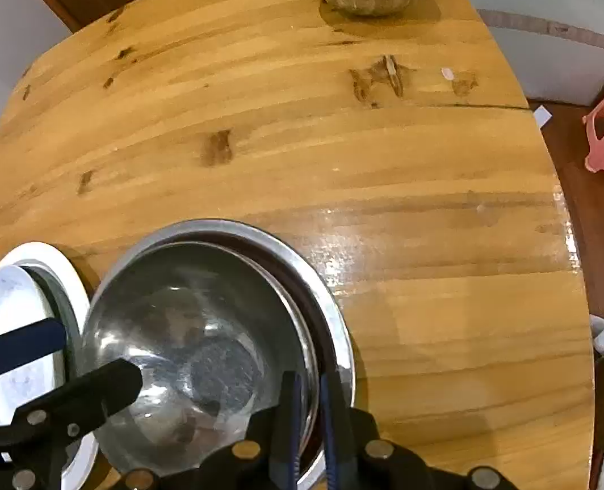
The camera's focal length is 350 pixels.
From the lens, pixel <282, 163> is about 22.7 cm away.
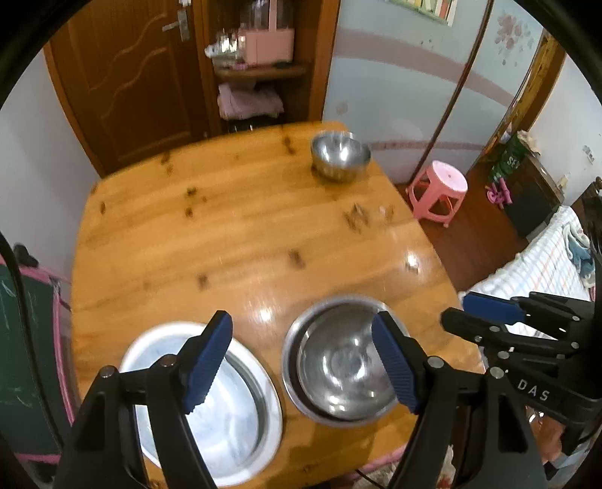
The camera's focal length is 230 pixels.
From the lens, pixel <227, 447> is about 19.9 cm away.
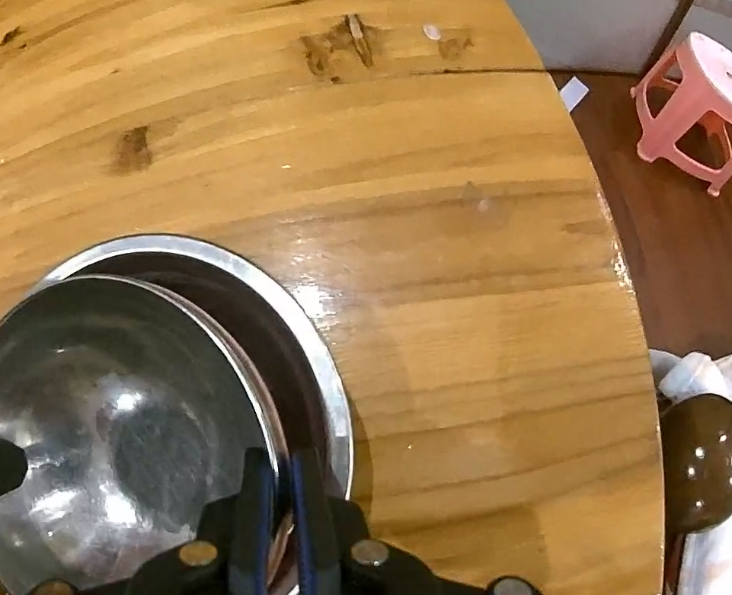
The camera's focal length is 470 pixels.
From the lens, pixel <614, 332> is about 19.3 cm away.
